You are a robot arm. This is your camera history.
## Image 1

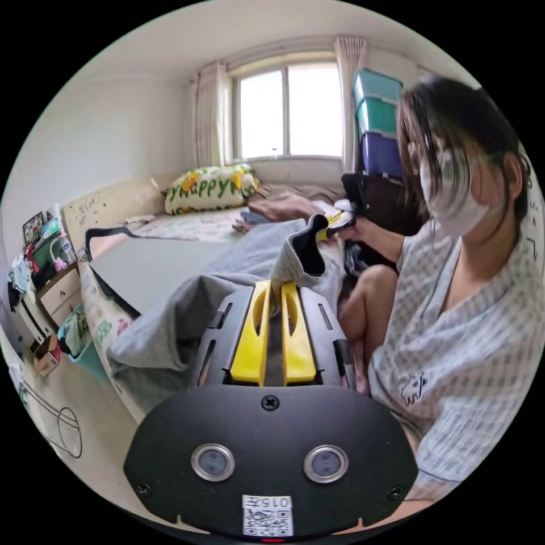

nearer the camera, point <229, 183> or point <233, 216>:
point <233, 216>
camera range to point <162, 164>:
161.0 cm
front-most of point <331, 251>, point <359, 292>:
point <359, 292>
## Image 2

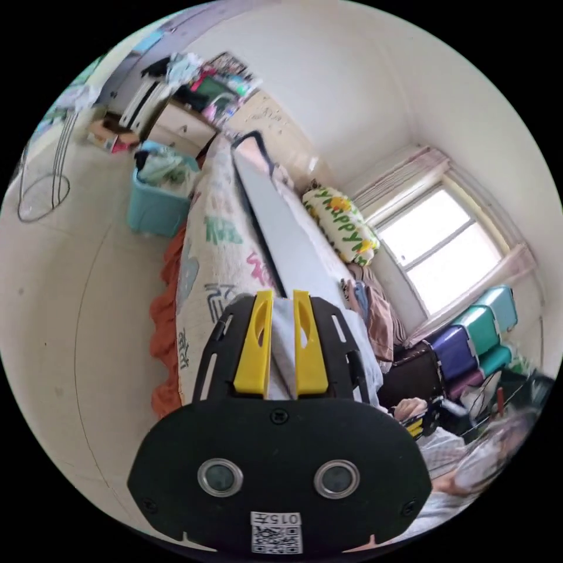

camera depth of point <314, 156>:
178.4 cm
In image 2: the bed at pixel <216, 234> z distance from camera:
34.1 cm
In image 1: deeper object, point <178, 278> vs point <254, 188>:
point <254, 188>
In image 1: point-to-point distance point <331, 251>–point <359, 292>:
23.2 cm
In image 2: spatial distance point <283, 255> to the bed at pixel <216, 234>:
20.3 cm
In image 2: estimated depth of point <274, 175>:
141.1 cm
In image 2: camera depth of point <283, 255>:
47.5 cm
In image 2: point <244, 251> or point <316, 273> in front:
point <244, 251>
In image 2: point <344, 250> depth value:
162.7 cm
